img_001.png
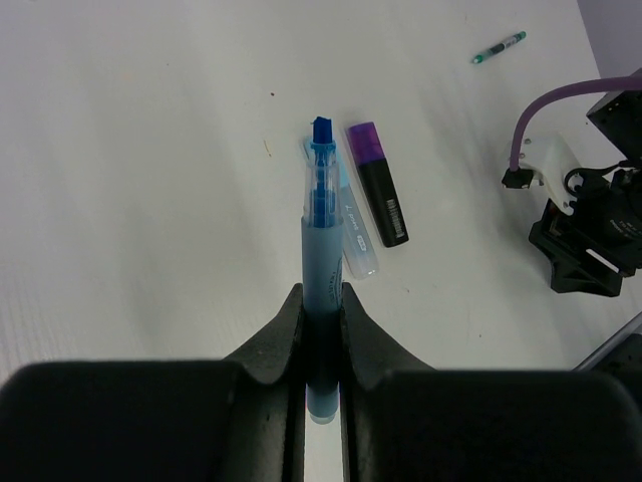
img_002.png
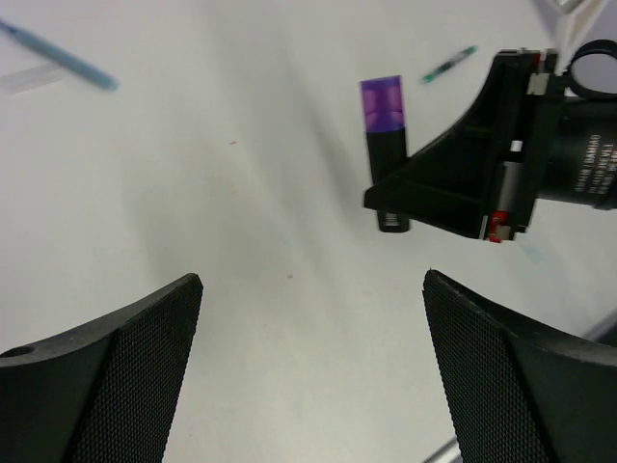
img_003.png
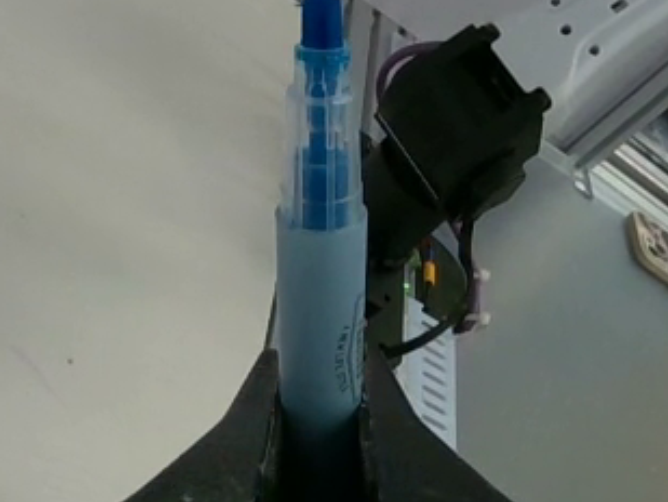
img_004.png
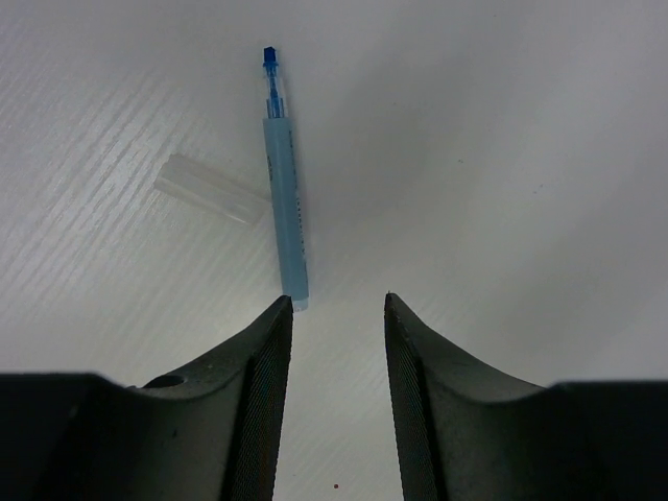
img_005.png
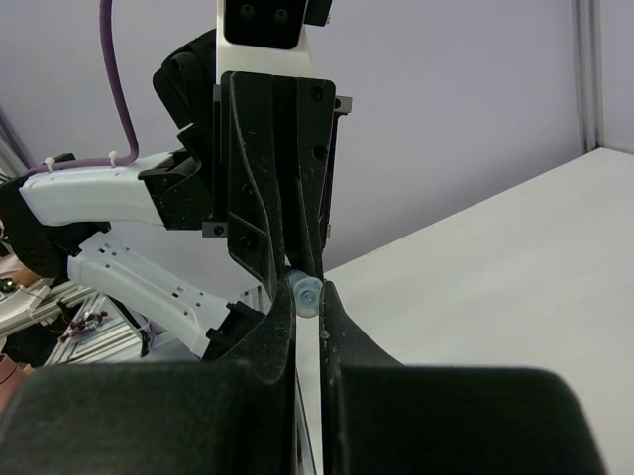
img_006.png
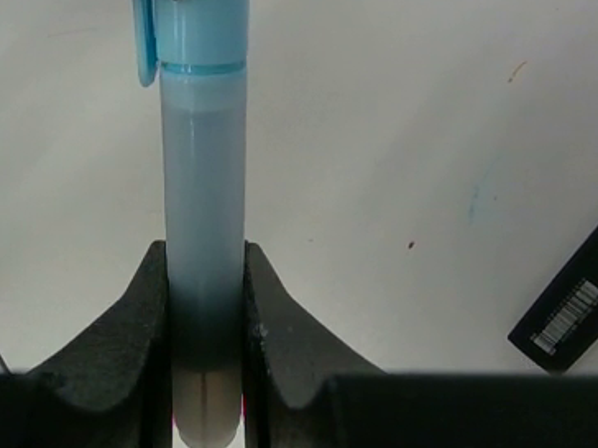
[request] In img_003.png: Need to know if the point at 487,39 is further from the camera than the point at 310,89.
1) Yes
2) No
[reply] 1
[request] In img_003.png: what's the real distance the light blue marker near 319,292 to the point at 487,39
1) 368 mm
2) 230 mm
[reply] 1
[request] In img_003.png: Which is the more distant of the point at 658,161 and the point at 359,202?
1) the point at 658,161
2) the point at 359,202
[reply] 1
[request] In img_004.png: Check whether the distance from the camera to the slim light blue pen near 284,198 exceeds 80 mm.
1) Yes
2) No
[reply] 1
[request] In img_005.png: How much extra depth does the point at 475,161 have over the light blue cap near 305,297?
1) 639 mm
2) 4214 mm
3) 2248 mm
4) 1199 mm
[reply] 1
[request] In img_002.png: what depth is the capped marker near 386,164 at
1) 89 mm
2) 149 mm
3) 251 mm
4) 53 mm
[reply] 3
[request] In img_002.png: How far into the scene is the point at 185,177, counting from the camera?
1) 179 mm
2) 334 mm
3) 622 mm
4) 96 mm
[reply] 2
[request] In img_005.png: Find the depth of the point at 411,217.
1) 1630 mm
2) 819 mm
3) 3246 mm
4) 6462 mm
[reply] 2
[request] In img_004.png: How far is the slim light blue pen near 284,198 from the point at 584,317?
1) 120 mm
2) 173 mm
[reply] 2
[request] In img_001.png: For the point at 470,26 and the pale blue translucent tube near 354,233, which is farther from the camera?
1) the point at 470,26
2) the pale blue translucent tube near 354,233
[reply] 1
